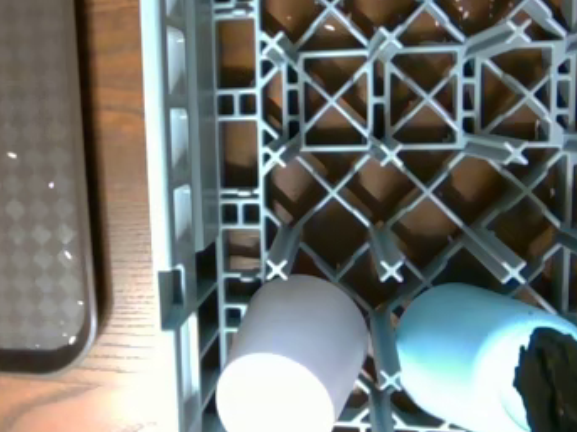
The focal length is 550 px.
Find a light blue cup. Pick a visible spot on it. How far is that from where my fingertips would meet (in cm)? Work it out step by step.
Where the fingertips would meet: at (239, 379), depth: about 9.5 cm
Light blue cup: at (465, 331), depth: about 25.0 cm
Forward = object depth - fingertip depth = 25.0 - 9.5 = 15.5 cm
Right of the fingertips: about 10.4 cm
Down from the fingertips: about 3.6 cm
Straight-line distance = sqrt(forward^2 + right^2 + down^2) = sqrt(15.5^2 + 10.4^2 + 3.6^2) = 19.0 cm
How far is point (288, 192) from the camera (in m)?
0.345
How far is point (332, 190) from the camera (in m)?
0.324
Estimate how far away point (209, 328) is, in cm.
34.5
